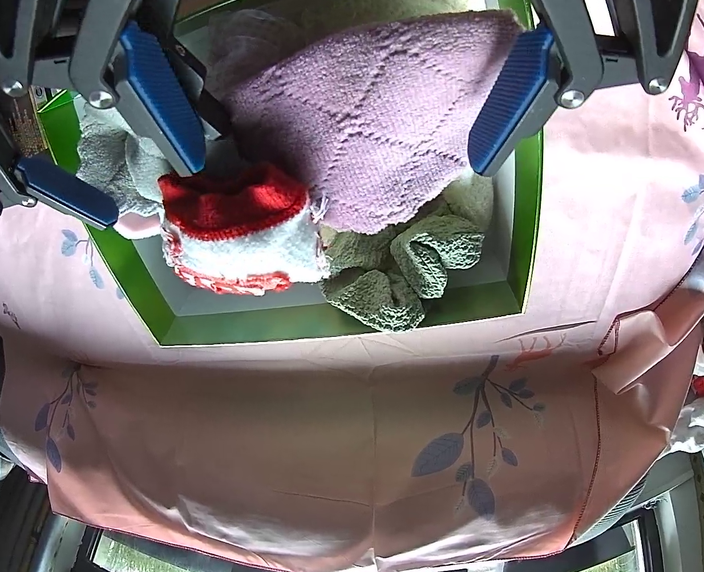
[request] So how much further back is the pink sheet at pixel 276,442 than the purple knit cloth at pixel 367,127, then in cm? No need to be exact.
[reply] around 26 cm
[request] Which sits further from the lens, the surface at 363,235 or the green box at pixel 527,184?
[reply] the surface at 363,235
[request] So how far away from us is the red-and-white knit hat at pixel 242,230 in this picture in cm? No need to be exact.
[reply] around 12 cm
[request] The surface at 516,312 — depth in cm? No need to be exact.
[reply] around 21 cm
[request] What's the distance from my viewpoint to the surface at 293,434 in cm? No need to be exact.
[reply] around 37 cm
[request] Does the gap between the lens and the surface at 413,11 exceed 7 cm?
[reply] yes
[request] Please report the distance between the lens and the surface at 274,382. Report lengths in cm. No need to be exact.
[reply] around 39 cm
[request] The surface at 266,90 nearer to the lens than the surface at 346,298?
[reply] yes
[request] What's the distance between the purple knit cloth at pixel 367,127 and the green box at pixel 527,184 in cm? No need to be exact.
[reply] around 11 cm
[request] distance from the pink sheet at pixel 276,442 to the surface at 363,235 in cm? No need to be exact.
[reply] around 28 cm
